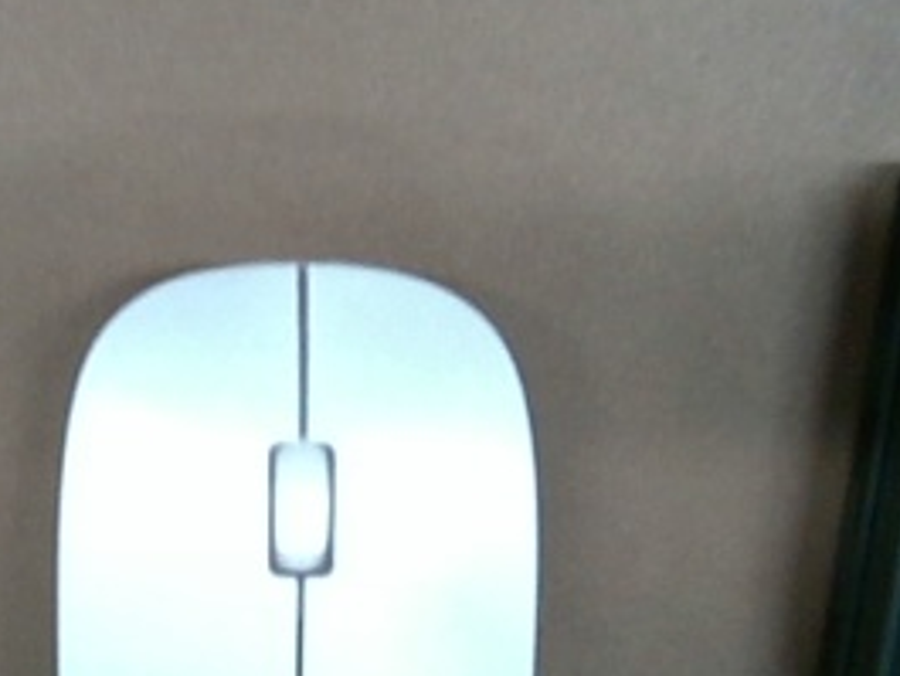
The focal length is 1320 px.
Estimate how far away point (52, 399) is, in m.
0.170
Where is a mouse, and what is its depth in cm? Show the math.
Pixel: (297, 477)
Edge pixels: (59, 664), (531, 664)
Size in the image = 531 - 59 = 472 px
Real size ≈ 5.5 cm
Depth = focal length × real size / size in the image = 1320 × 5.5 / 472 = 15.4 cm
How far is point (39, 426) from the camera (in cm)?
17.1
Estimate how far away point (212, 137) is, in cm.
16.2
